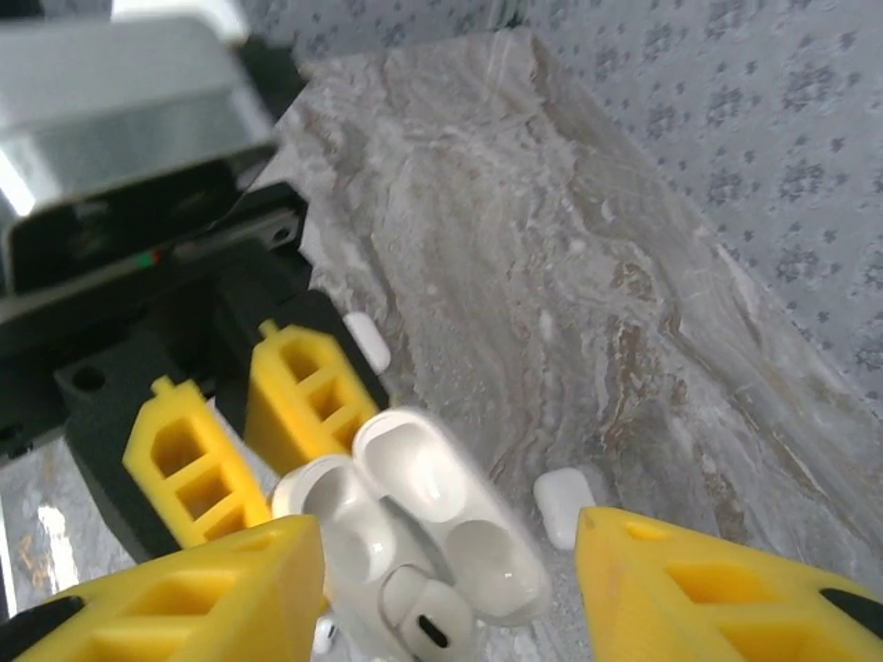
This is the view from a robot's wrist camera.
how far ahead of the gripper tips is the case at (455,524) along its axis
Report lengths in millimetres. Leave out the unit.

21

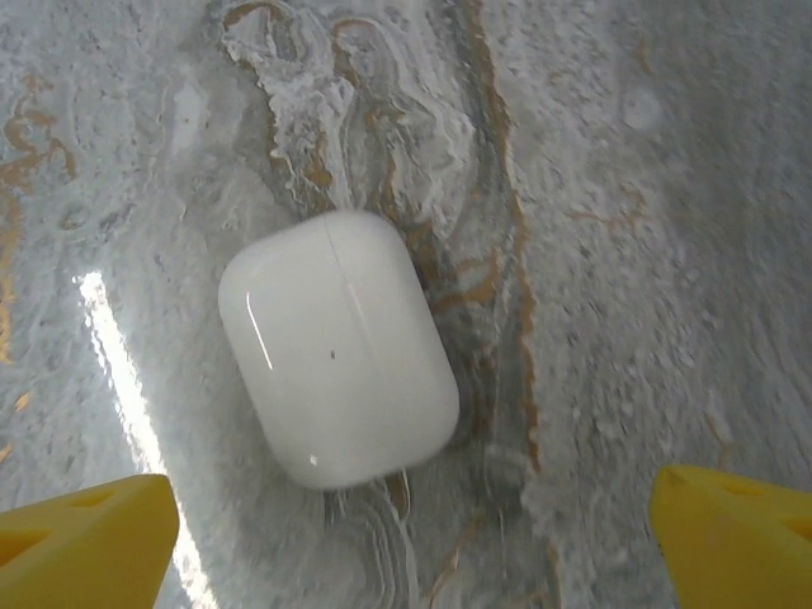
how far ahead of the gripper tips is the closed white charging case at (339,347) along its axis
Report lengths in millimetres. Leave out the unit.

22

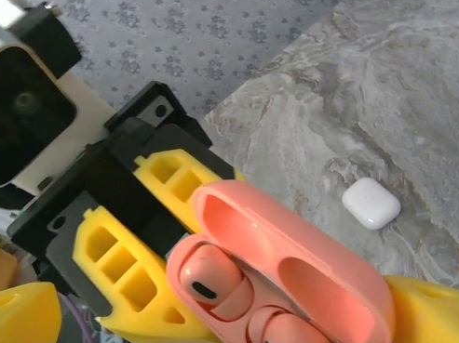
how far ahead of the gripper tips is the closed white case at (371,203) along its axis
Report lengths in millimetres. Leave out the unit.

258

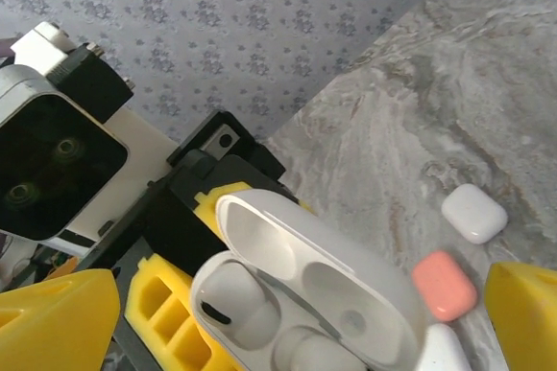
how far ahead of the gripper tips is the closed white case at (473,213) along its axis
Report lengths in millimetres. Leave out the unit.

221

